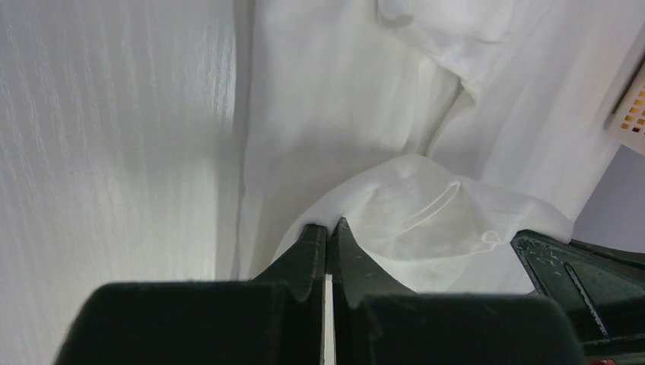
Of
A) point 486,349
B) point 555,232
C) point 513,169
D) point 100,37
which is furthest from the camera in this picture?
point 513,169

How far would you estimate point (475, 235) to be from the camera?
20.4 centimetres

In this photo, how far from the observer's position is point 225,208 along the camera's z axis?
0.170 metres

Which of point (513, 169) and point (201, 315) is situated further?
point (513, 169)

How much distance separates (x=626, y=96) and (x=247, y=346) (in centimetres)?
58.5

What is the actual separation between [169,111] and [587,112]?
1.532 feet

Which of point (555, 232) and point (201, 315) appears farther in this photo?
point (555, 232)

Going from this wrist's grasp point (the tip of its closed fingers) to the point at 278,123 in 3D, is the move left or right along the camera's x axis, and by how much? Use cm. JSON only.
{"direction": "left", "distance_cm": 2.5}

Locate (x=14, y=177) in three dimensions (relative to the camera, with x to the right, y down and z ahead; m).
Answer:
(-0.111, -0.002, 0.115)

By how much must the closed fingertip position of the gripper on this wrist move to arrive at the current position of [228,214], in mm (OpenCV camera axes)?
(-52, -3, 23)

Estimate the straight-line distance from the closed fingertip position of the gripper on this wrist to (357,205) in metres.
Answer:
0.036

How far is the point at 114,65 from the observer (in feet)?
0.383

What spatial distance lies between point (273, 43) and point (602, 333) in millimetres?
262

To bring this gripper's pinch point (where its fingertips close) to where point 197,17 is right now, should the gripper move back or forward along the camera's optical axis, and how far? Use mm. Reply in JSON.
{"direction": "back", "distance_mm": 25}

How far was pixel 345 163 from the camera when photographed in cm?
20.3

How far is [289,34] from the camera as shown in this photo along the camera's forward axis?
0.147m

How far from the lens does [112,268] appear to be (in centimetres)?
15.0

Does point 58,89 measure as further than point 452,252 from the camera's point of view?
No

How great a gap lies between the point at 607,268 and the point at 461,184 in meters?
0.107

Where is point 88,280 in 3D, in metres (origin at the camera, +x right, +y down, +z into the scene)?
(-0.108, 0.044, 0.147)

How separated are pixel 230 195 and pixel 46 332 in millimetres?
101

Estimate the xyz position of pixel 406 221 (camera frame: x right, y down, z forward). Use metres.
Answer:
(0.047, 0.024, 0.198)

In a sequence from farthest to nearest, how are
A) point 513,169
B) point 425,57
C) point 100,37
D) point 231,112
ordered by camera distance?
point 513,169 > point 425,57 > point 231,112 > point 100,37

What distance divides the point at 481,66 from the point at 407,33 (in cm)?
6.5

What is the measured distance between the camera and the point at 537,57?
0.275m

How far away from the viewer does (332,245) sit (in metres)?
0.110

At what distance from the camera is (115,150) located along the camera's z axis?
0.129 metres
